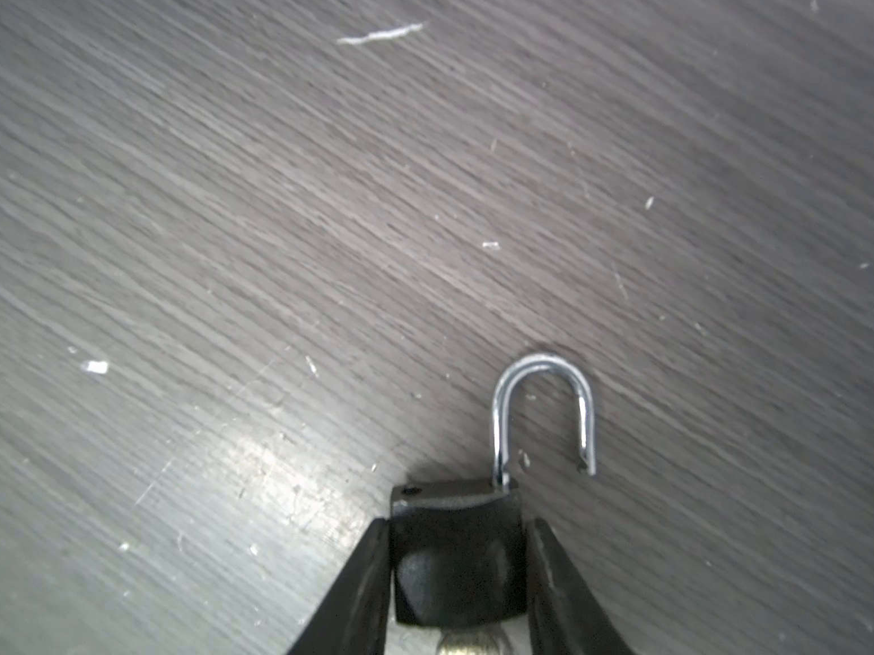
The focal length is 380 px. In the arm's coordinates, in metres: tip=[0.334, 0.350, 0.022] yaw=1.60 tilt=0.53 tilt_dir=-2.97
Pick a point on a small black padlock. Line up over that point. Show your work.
Small black padlock: at (453, 506)
Going straight down, the gripper lands at: (455, 536)
Gap right in the picture ≈ 0.000 m
Gap up in the picture ≈ 0.010 m
Picture right, in the arm's axes = (cos(yaw), sin(yaw)) = (cos(1.60), sin(1.60)) = (-0.029, 1.000)
Picture up, in the arm's axes = (-sin(yaw), cos(yaw)) = (-1.000, -0.029)
Move = gap right × picture right + gap up × picture up = 0.000 × (-0.029, 1.000) + 0.010 × (-1.000, -0.029) = (-0.010, 0.000) m
Target = tip + move = (0.334, 0.350) + (-0.010, 0.000) = (0.324, 0.350) m
Length of the move = √((-0.010)² + 0.000²) = 0.010 m
Lined up already (within 0.02 m)? 0.010 < 0.02, so yes
